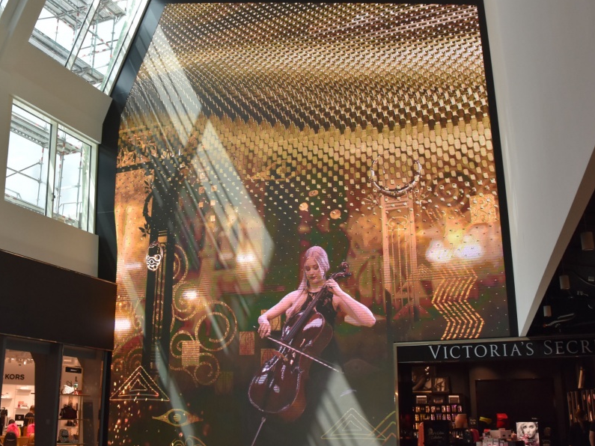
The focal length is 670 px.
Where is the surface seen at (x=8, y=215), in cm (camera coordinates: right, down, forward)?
(-469, -13, 1066)

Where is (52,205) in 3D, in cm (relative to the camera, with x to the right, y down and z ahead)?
(-449, -32, 1207)

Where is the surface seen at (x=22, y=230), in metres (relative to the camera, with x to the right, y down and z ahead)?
(-4.58, 0.13, 10.93)

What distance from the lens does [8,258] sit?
33.9 ft

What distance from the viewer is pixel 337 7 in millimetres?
12073

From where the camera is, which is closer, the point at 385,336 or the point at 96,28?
the point at 385,336

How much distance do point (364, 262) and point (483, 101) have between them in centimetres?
316

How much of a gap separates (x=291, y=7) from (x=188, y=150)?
3229 millimetres

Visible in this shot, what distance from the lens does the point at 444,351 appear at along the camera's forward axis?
1014 cm

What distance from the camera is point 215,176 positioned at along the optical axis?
12.1m

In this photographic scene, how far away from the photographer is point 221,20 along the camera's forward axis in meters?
12.8

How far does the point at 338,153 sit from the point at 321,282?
2.22 m

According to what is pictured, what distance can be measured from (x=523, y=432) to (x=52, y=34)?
42.6 feet

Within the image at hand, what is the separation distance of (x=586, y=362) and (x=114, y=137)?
1109 cm

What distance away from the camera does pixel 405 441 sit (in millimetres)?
10228

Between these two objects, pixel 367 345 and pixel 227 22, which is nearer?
pixel 367 345

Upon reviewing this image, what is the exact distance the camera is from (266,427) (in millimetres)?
10740

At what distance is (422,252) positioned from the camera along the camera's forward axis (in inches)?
416

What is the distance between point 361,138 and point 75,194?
18.4ft

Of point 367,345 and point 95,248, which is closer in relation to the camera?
point 367,345

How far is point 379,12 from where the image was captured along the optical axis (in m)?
11.8
